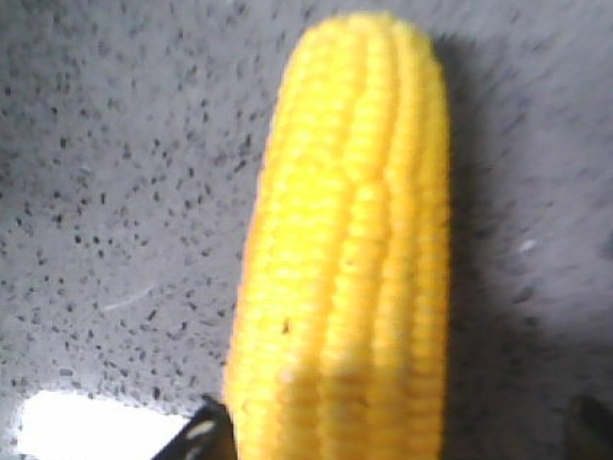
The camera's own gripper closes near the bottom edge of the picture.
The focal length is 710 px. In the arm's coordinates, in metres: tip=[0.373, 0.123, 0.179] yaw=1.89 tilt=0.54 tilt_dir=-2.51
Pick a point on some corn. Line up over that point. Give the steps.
Corn: at (335, 375)
Spot straight below the gripper: (425, 434)
Error right in the image ≈ -0.016 m
Error up in the image ≈ 0.012 m
Image right, in the arm's axes = (cos(yaw), sin(yaw)) = (cos(1.89), sin(1.89)) = (-0.314, 0.949)
Image up, in the arm's axes = (-sin(yaw), cos(yaw)) = (-0.949, -0.314)
Move = error right * image right + error up * image up = -0.016 * (-0.314, 0.949) + 0.012 * (-0.949, -0.314) = (-0.006, -0.019) m
New position = tip + move = (0.373, 0.123) + (-0.006, -0.019) = (0.367, 0.104) m
Distance to move = sqrt((-0.006)^2 + (-0.019)^2) = 0.01992 m
Lined up before the move (within 0.02 m)? 0.01992 < 0.02, so yes
